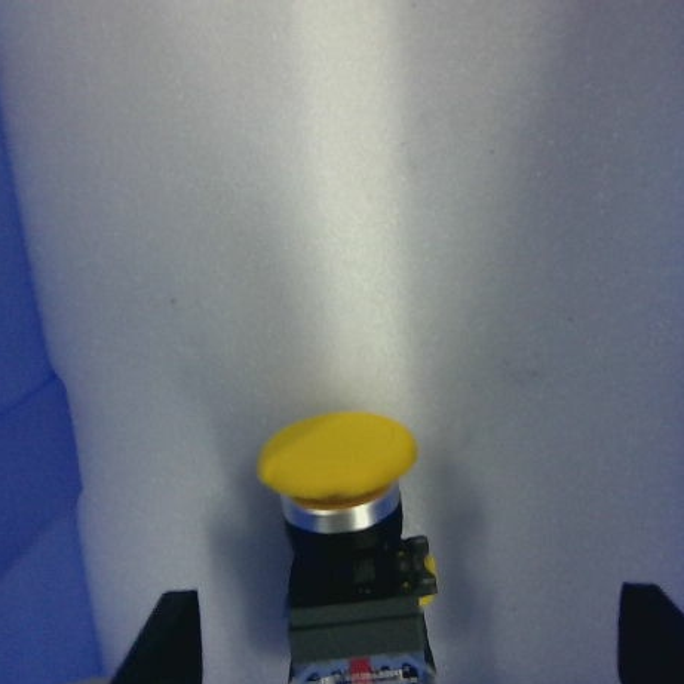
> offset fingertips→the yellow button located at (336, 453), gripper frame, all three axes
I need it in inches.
0.7 inches left / 1.4 inches up / 0.4 inches forward.
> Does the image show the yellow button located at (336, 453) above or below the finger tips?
Above.
